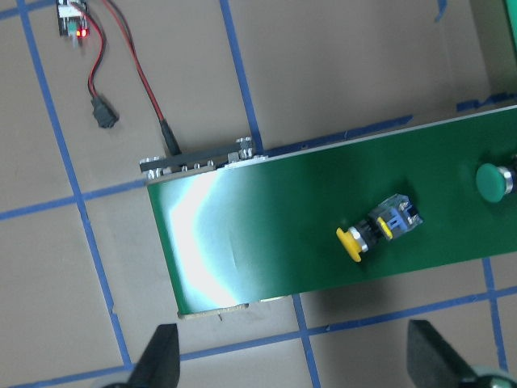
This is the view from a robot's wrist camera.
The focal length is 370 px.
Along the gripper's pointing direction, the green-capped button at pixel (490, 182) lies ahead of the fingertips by 8 inches.
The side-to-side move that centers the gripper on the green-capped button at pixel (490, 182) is 8 inches right.
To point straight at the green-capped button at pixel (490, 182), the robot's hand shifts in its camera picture up.
